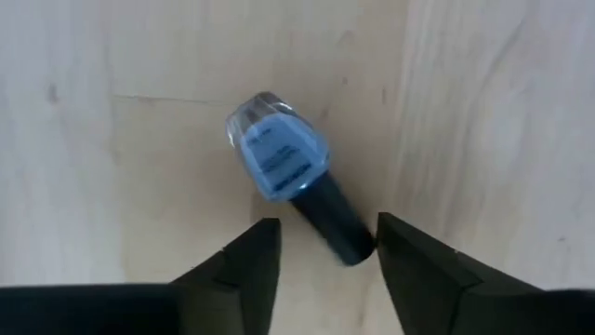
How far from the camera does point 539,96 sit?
0.10 meters

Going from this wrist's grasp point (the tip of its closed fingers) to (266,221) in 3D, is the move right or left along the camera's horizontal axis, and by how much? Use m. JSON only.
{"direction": "left", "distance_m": 0.021}

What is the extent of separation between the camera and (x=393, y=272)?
90mm

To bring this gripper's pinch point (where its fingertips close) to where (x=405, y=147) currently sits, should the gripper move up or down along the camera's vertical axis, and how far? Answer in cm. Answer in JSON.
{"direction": "up", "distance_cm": 2.7}

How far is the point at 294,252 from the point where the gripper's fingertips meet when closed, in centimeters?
1.6

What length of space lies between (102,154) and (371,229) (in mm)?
95

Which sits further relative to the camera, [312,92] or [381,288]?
[381,288]

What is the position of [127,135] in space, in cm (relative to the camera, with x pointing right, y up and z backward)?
(-5.6, 1.2, -9.7)

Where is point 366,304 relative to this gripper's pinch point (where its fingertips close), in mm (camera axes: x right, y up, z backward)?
(16, -34, -9)

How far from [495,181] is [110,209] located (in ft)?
0.45

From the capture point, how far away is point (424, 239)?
82 mm

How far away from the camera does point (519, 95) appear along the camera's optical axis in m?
0.10

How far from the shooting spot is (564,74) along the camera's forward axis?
0.10 m

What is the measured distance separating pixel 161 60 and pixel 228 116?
2.6 centimetres

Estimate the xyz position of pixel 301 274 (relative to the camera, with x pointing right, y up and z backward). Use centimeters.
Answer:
(0.1, -3.9, -11.3)

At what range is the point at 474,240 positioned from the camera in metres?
0.11

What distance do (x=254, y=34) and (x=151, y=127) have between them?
4.4 cm

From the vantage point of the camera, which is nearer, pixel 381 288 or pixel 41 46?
pixel 41 46

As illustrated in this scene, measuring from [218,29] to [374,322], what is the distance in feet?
0.40

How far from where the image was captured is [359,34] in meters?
0.09

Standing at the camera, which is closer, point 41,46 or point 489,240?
point 41,46

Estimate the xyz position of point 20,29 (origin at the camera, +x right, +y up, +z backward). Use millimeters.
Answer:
(-81, 41, -87)

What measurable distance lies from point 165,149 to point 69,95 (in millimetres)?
32

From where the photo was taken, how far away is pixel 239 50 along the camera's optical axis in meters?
0.09

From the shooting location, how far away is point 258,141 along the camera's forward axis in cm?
8.4
